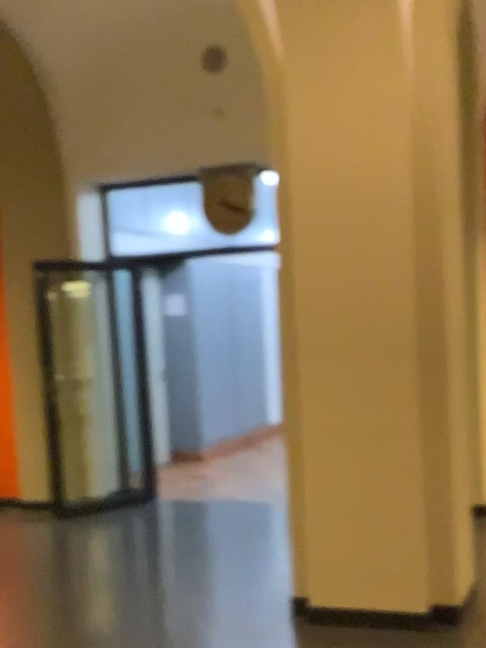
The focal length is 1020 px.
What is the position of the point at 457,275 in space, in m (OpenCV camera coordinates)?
(0.96, -0.21, 4.58)

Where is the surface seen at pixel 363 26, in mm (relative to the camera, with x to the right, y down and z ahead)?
(516, -1274, 4491)

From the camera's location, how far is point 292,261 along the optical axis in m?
4.73

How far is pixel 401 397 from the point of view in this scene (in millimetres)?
4668

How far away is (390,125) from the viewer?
4596 mm

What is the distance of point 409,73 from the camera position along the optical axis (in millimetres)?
4615

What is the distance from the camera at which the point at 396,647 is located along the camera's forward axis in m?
4.34

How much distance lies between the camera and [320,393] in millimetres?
4666

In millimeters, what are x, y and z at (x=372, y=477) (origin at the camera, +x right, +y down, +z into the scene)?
(601, 711, 4672)

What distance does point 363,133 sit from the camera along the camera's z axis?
15.1 ft

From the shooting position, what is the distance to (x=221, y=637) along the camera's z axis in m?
4.57

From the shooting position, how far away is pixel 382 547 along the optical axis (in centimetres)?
468
